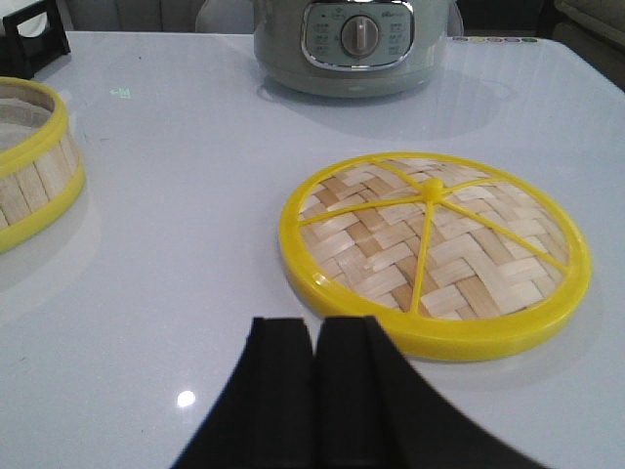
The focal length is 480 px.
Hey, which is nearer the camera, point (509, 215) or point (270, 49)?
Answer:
Point (509, 215)
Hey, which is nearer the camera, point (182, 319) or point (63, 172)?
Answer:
Point (182, 319)
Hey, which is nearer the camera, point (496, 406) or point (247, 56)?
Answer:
Point (496, 406)
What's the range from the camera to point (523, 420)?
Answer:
0.253 m
